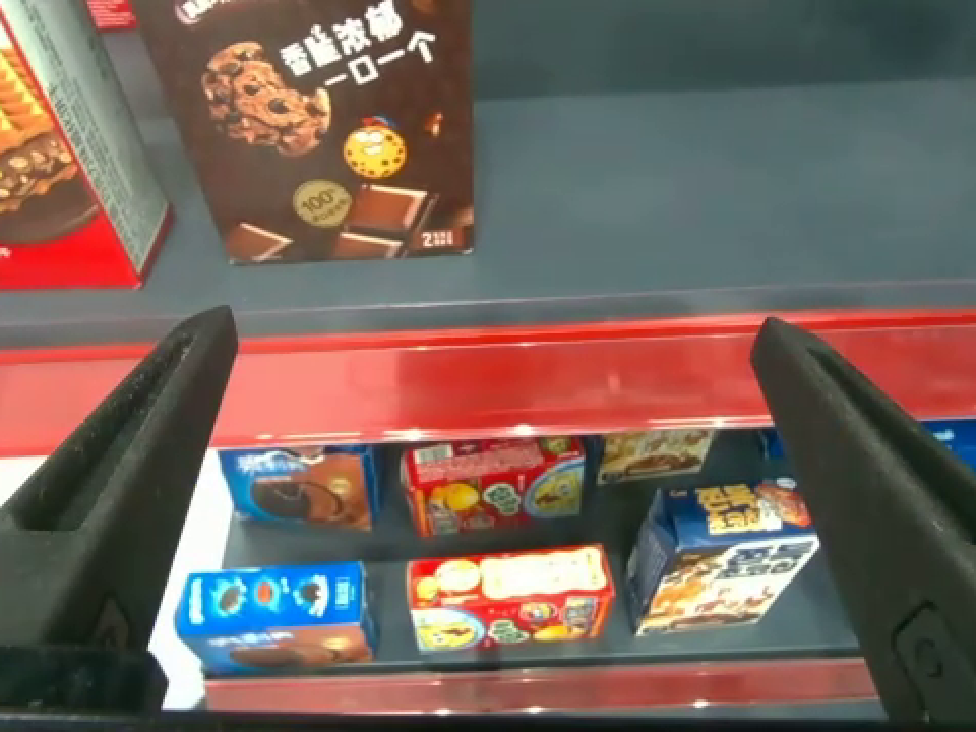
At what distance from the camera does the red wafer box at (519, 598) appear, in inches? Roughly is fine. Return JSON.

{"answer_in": 18}

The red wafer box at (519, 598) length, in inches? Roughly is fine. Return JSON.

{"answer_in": 5}

